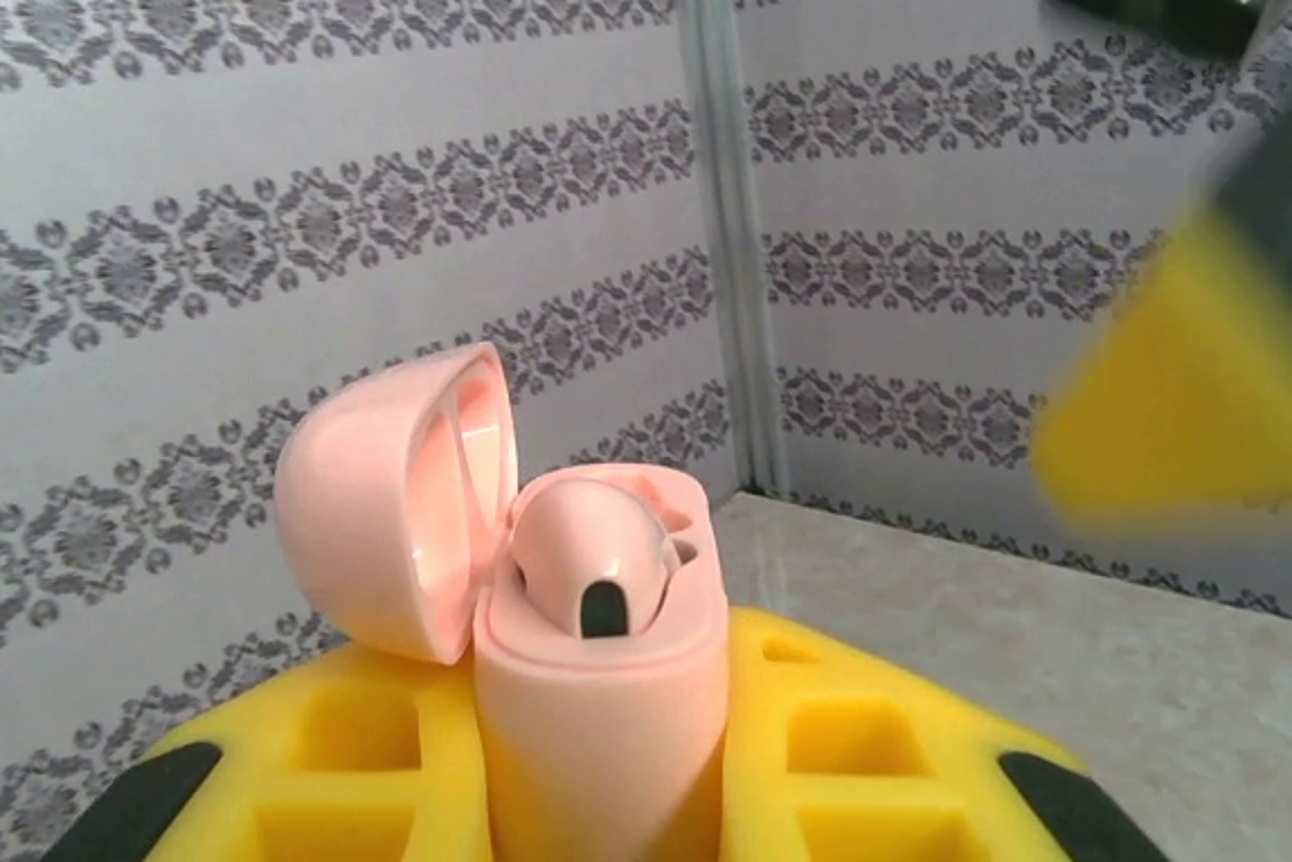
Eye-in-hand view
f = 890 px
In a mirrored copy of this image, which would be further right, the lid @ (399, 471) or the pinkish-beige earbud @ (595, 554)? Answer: the lid
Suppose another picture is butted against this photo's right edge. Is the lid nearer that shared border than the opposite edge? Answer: no
